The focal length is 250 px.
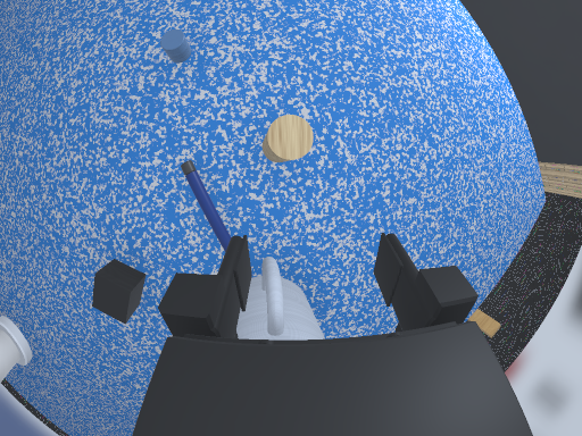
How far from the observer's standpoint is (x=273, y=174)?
208 millimetres

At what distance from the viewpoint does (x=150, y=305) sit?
0.212 m

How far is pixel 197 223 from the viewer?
20.5cm

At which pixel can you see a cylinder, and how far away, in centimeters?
[288, 139], 14.1 centimeters

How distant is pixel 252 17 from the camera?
0.570ft

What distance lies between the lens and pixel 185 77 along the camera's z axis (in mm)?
177

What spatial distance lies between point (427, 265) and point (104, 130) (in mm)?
373

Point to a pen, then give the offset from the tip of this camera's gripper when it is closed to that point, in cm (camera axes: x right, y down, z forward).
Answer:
(206, 203), offset (-8.0, -2.9, 8.1)

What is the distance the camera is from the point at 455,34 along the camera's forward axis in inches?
8.08

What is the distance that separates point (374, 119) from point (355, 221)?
10.1cm

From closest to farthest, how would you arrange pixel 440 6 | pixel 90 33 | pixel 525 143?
pixel 90 33 < pixel 440 6 < pixel 525 143

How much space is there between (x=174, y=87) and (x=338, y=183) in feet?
0.563

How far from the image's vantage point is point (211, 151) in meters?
0.195

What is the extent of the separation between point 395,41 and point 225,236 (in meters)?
0.263

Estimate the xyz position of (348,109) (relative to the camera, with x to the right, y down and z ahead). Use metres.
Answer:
(0.053, -0.100, 0.206)

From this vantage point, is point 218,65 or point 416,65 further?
point 416,65

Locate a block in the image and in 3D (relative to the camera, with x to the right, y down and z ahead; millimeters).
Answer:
(117, 290), at (-147, 61, 166)

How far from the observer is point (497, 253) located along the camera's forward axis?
28.3cm

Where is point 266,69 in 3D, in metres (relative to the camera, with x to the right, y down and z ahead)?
(-0.021, -0.130, 0.188)

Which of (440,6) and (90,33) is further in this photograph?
(440,6)
